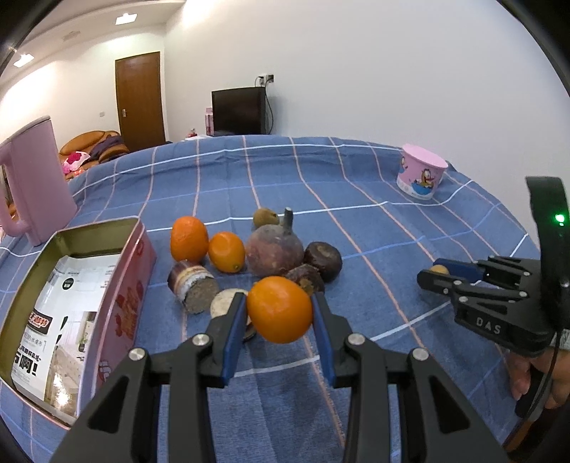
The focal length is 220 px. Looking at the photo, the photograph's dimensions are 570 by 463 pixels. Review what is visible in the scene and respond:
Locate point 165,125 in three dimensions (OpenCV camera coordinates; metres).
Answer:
(-2.227, -2.320, 3.399)

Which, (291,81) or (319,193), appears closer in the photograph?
(319,193)

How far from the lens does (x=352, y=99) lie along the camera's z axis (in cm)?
98.8

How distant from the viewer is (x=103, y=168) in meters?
0.32

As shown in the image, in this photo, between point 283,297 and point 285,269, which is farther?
point 285,269

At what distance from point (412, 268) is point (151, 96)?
14.996ft

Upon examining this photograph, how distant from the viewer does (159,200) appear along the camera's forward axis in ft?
1.00

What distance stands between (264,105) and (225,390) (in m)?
1.66

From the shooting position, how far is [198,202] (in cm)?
29.8

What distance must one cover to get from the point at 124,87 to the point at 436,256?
4.57m

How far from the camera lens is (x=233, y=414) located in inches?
3.98

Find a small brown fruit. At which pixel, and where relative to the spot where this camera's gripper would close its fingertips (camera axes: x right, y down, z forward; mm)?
[265,217], offset (-14, -63, 109)

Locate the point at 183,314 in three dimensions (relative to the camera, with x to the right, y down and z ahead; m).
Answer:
(-0.077, 0.058, 0.158)

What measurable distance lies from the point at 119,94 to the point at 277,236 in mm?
4426

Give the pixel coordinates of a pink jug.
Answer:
(36, 185)

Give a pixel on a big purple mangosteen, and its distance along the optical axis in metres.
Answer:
[274, 251], 0.168 metres

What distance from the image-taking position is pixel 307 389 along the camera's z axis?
0.12 metres

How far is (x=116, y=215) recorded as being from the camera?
0.899 ft

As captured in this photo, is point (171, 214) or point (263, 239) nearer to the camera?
point (263, 239)

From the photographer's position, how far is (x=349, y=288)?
18.6 centimetres

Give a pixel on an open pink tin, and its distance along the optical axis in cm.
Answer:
(131,285), 14.7 cm
